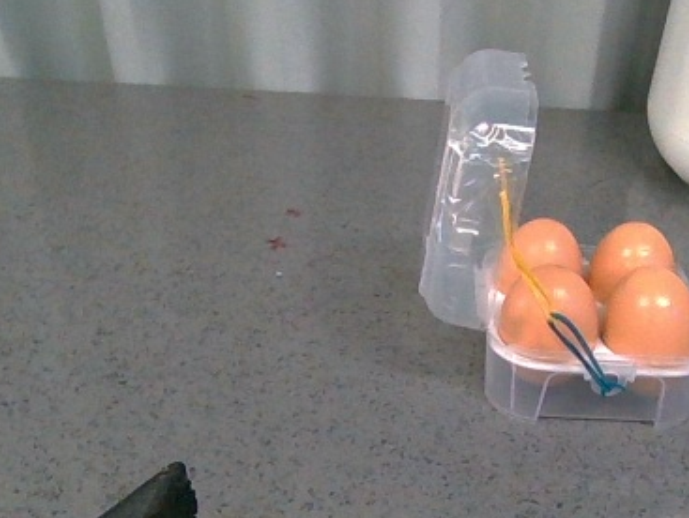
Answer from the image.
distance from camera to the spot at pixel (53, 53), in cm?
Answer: That's 80.4 centimeters.
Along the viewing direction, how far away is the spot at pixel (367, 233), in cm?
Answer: 48.8 centimeters from the camera.
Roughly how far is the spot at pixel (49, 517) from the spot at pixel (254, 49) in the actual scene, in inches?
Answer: About 22.9 inches.
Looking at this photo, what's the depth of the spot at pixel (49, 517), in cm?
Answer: 27.5 centimeters, roughly.
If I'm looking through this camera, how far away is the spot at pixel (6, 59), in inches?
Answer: It's about 32.0 inches away.
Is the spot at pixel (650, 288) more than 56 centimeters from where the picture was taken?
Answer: no
